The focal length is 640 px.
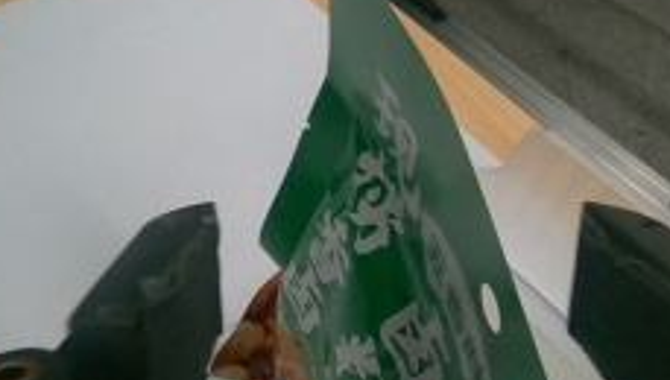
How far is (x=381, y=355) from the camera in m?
0.15

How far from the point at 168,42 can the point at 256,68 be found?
0.212 feet

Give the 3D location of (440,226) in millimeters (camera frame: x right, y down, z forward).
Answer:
(17, 6, 99)

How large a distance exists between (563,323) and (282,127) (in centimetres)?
20.2

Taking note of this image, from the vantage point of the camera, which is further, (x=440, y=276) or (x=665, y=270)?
(x=440, y=276)

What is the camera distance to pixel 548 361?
32.1 cm

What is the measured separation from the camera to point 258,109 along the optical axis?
41.1cm

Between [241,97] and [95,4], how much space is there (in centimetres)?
13.8

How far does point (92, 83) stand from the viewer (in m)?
0.41

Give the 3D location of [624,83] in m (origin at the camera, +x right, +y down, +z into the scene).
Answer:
(0.641, -0.236, 1.404)

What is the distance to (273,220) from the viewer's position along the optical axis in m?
0.21

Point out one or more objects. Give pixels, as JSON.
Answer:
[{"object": "pouch", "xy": [413, 346]}]

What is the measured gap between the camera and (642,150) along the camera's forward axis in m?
1.30

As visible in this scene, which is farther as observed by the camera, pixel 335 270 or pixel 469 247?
pixel 335 270

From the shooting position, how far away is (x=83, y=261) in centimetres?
34.1

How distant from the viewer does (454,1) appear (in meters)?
1.53

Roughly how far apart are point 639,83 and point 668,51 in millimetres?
147

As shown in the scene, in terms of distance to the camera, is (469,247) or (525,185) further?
(525,185)
